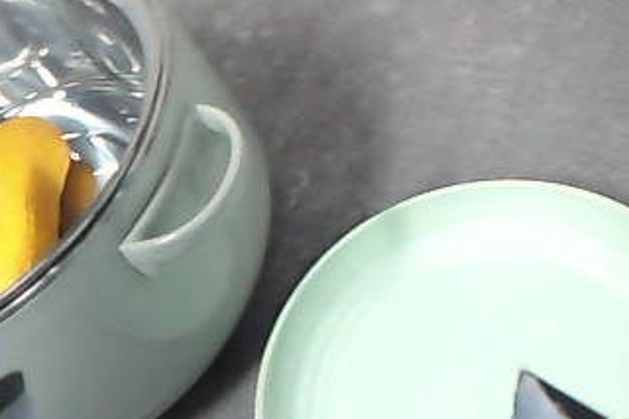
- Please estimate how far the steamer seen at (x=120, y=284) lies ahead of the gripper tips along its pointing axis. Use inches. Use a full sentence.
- Along the tool axis, the steamer seen at (x=120, y=284) sits beyond the tool tip by 8 inches.
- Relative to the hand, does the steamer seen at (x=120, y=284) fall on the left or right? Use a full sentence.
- In this image, the steamer seen at (x=120, y=284) sits on the gripper's left.
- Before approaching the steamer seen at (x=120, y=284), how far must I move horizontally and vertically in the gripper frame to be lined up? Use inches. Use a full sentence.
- The sideways and vertical offset from the gripper's axis to the steamer seen at (x=120, y=284) is 2 inches left and 3 inches down.
